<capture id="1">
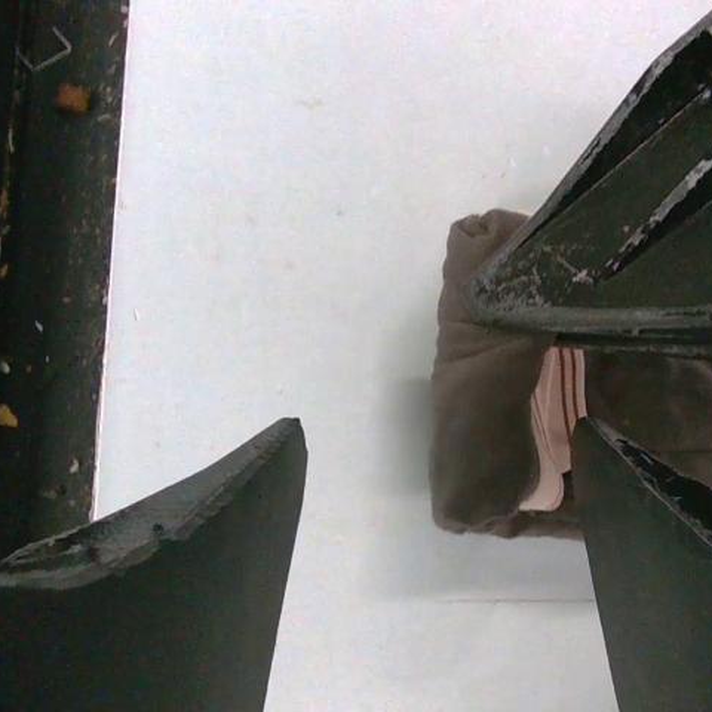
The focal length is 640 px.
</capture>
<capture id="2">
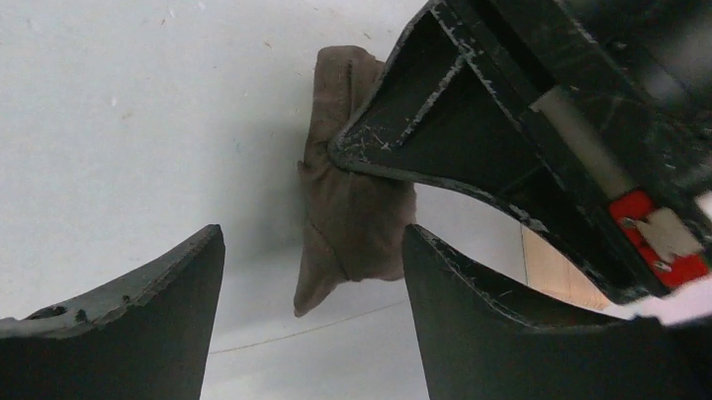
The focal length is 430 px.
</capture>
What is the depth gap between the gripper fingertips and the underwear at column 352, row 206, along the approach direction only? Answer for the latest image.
2.0 centimeters
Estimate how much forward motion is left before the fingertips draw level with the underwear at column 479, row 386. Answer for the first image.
0.9 centimeters
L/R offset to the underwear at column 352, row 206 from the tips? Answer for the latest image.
right by 1.6 centimeters
